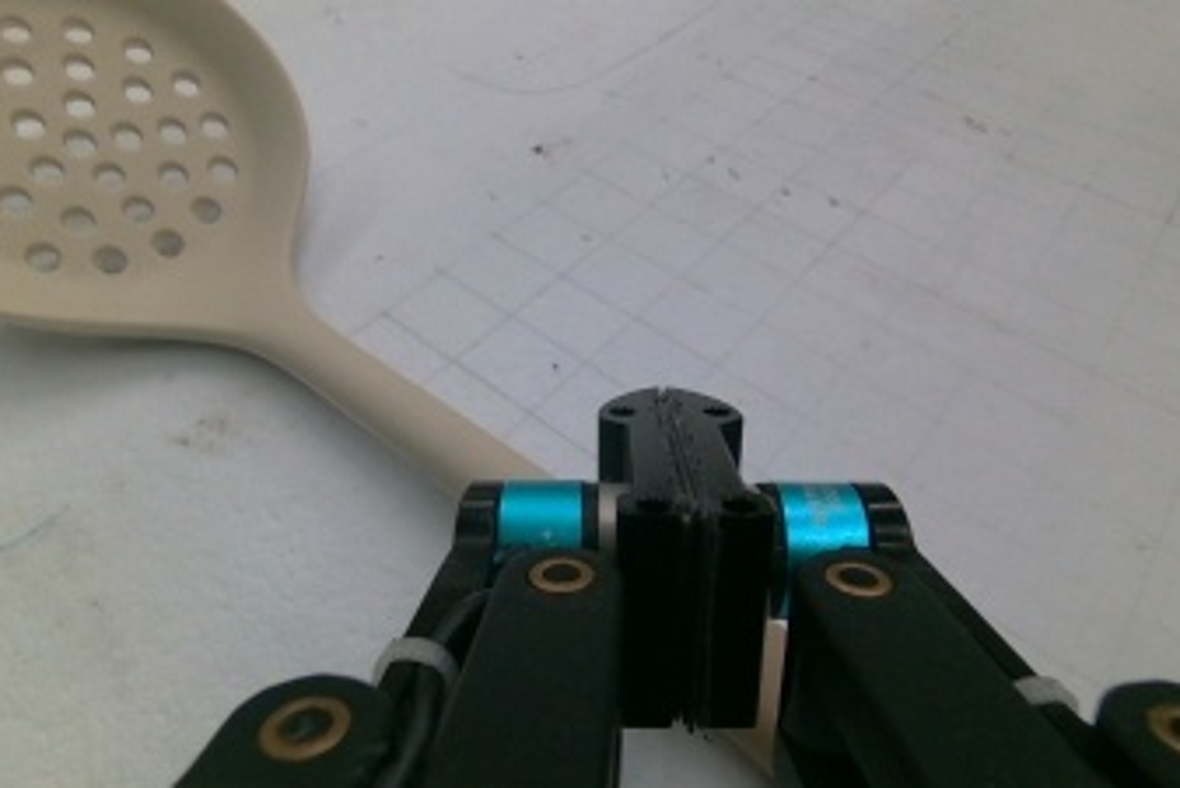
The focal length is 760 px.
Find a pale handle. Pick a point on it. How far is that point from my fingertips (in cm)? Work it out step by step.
Where the fingertips would meet: pixel (653, 470), depth ≈ 11.4 cm
Pale handle: pixel (393, 411), depth ≈ 15.6 cm
Forward = object depth − fingertip depth = 15.6 − 11.4 = 4.2 cm
Right of the fingertips ≈ -5.0 cm
Down from the fingertips ≈ -0.9 cm
Straight-line distance = √(forward² + right² + down²) = √(4.2² + (-5.0)² + (-0.9)²) = 6.6 cm
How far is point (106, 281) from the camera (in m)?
0.178
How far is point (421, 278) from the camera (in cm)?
19.4
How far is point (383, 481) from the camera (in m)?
0.156
